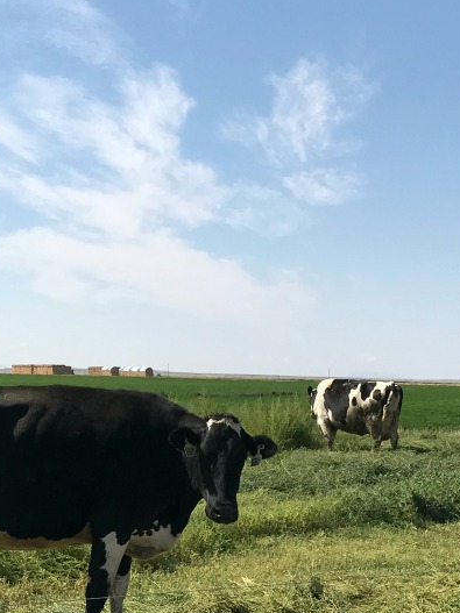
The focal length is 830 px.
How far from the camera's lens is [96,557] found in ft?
24.1

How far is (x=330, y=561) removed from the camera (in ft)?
35.6

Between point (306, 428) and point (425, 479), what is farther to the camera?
point (306, 428)

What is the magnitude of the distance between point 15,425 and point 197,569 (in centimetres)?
413

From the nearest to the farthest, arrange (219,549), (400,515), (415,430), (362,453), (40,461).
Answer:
(40,461)
(219,549)
(400,515)
(362,453)
(415,430)

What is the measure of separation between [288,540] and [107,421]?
5683 mm

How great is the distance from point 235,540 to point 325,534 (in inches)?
59.7

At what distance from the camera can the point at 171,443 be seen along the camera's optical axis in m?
7.61

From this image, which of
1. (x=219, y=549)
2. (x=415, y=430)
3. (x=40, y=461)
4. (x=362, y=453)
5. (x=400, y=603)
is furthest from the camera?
(x=415, y=430)

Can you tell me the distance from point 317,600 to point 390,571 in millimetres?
1906

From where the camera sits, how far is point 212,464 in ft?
24.2

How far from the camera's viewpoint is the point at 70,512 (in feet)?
24.0

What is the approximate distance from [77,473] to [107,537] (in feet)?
2.06

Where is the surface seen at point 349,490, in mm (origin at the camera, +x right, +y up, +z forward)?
(2177, -3372, 15436)

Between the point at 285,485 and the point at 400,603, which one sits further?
the point at 285,485

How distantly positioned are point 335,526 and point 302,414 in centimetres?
1145

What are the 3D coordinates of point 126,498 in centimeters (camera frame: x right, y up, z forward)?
(-94, -174, 747)

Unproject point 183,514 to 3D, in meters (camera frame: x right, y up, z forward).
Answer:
(-0.44, -1.98, 7.88)

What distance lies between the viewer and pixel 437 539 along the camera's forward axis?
12471 mm

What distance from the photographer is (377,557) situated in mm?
11038

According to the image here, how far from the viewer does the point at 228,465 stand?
7.33 metres

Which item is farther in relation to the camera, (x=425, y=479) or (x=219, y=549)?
(x=425, y=479)

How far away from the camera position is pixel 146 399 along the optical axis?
316 inches
